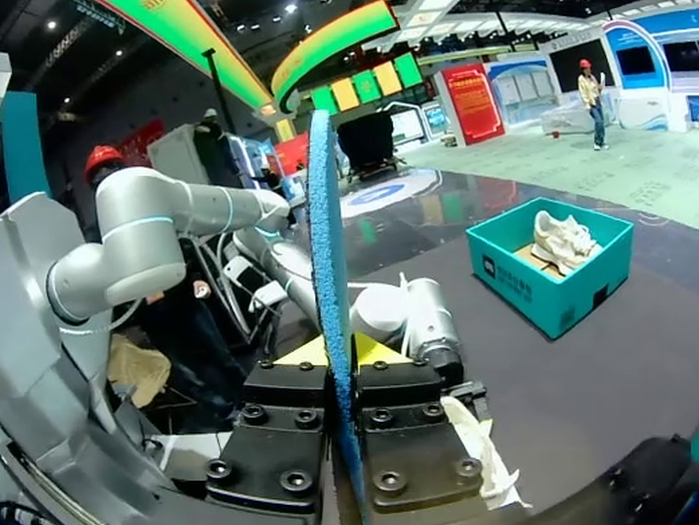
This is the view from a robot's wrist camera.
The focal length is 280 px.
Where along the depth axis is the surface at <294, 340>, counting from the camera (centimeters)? 81.7cm from the camera.
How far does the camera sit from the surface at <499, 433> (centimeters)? Approximately 34.9cm.
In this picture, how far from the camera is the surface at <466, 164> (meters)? I'd estimate 5.208m.
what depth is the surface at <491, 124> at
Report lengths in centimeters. Looks like 637.7cm.
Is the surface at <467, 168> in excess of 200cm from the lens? yes
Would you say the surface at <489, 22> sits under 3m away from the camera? no
